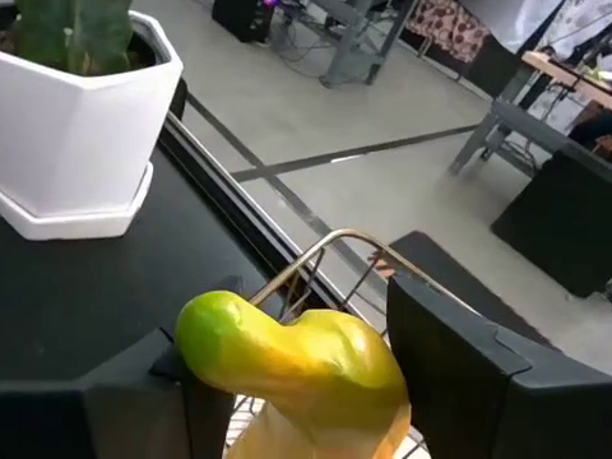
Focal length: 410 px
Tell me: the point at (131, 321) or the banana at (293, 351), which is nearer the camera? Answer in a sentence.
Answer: When the point at (131, 321) and the banana at (293, 351) are compared by distance to the camera, the closer is the banana at (293, 351).
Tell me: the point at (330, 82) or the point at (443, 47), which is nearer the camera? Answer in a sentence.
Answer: When the point at (330, 82) and the point at (443, 47) are compared by distance to the camera, the closer is the point at (330, 82).
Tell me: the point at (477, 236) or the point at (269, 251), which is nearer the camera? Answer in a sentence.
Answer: When the point at (477, 236) and the point at (269, 251) are compared by distance to the camera, the closer is the point at (269, 251).
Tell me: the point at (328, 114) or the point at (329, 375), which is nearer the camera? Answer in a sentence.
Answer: When the point at (328, 114) and the point at (329, 375) are compared by distance to the camera, the closer is the point at (329, 375).
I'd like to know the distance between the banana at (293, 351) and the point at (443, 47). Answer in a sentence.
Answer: distance from the banana at (293, 351) to the point at (443, 47) is roughly 4.78 m
